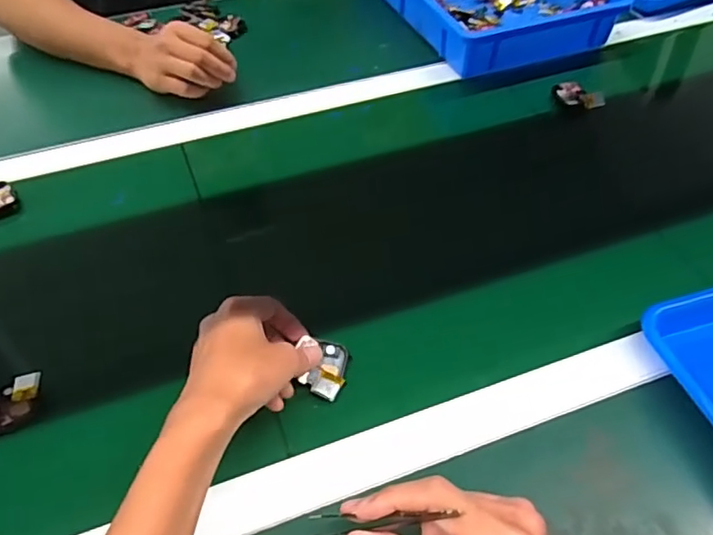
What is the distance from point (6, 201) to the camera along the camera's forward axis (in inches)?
22.66

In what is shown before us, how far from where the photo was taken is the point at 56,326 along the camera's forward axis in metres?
0.768

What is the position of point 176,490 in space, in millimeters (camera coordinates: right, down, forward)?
(-94, 117, 288)

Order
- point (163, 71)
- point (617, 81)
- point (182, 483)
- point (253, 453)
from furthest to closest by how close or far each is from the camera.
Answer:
point (617, 81) → point (163, 71) → point (253, 453) → point (182, 483)

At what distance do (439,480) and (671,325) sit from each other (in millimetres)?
267

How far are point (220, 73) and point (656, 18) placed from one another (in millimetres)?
621

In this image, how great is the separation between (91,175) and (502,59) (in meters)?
0.507

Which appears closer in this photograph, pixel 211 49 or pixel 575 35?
pixel 211 49

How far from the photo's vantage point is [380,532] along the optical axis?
31.7 cm

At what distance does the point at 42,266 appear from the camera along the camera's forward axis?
0.746m

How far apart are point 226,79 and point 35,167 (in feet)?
0.764

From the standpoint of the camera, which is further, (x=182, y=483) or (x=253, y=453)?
(x=253, y=453)

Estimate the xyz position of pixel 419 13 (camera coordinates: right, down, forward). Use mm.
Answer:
(83, -343, 799)

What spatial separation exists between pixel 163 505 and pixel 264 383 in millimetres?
95

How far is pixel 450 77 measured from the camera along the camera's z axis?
0.736 m

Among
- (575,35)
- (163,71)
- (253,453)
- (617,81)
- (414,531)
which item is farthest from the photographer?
(617,81)

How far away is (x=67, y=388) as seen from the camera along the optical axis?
0.789m

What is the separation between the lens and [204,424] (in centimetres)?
31.2

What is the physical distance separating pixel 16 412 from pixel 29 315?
1.174 ft

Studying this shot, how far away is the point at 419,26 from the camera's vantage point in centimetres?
81.0

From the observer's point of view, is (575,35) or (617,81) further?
(617,81)

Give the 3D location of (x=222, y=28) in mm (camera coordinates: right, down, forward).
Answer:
(-186, -328, 802)

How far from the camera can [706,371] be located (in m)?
0.448
